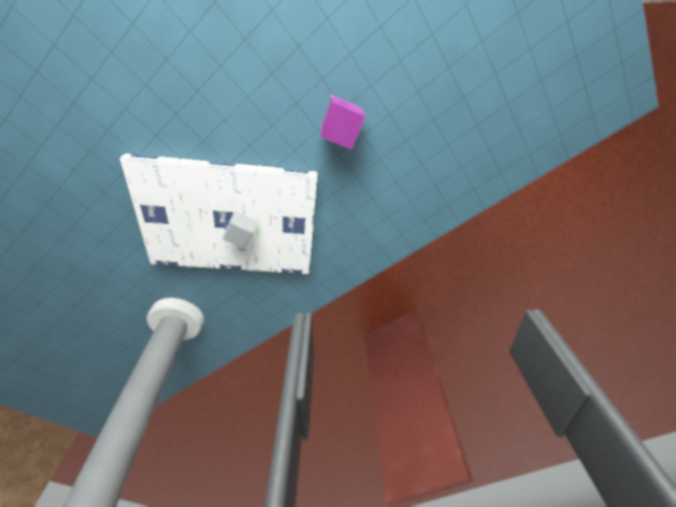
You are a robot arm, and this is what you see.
Operator: Where is the cube located at (239,230) left-right relative to the gripper fingers, and how far (inches)?
Robot: Left 6.2 in
Operator: distance left right from fingers to the block located at (342,122) (inches)?
Robot: Left 0.9 in
Operator: Estimate how much forward motion is left before the fingertips draw level with the cube located at (239,230). Measure in inches.
Robot: 11.4 in
Operator: Does the end effector need a leftward or rightward shift to align with the point at (279,95)?
Robot: Left
Operator: How far must I translate sideways so my jaws align with the book located at (205,205) (inches)?
Robot: Left 8.2 in
Operator: Still short of the point at (372,178) after the jaws advance 30 in straight ahead? True or false?
Robot: False
Operator: Is the point at (229,144) positioned less than 26 in from the arm's fingertips? True or false?
Robot: True
Operator: How far forward until the jaws are level with the book located at (205,205) (inches)?
Robot: 12.6 in
